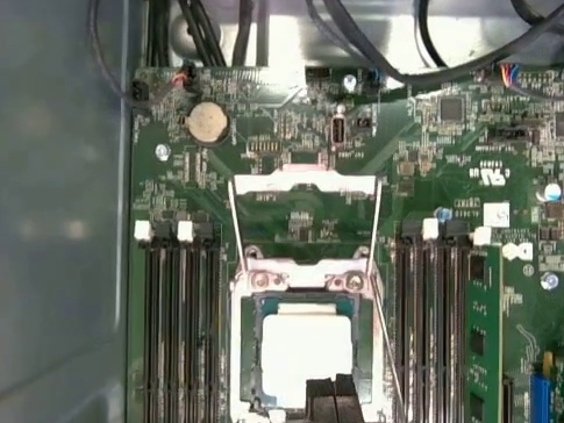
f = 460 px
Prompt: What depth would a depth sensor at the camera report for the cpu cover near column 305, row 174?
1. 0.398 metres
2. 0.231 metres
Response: 2

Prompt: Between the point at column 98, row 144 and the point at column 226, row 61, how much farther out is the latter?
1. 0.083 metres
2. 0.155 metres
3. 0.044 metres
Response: 3

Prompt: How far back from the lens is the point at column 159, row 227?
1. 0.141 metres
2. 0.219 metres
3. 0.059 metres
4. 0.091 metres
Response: 2

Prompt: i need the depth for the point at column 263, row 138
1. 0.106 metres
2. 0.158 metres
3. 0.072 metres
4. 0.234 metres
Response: 4

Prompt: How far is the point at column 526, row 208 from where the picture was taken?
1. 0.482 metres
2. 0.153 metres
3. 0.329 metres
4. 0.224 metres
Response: 4

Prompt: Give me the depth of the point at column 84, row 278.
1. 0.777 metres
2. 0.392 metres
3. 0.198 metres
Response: 3

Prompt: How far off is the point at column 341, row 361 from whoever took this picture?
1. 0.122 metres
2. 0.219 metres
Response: 2

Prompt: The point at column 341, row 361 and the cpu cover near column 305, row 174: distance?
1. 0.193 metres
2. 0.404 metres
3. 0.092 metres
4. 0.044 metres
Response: 3

